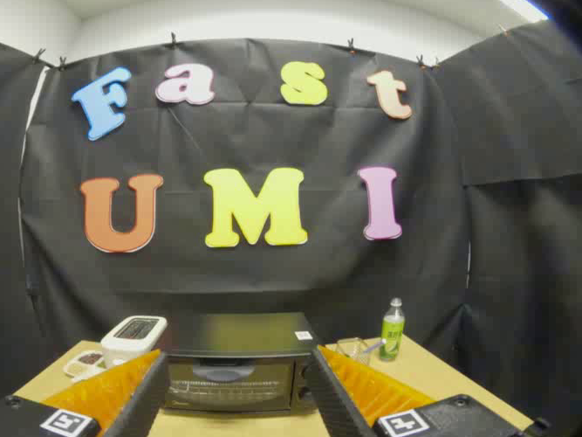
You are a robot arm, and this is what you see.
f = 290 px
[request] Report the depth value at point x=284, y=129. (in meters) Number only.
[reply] 0.955
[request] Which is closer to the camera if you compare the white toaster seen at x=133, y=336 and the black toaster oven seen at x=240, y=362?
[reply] black toaster oven
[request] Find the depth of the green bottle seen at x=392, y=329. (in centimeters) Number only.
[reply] 63.6
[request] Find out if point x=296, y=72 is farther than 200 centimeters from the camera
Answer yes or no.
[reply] no
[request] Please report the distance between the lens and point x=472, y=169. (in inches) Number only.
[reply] 39.5
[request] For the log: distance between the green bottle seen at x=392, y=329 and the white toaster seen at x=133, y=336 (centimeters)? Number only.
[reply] 60.5
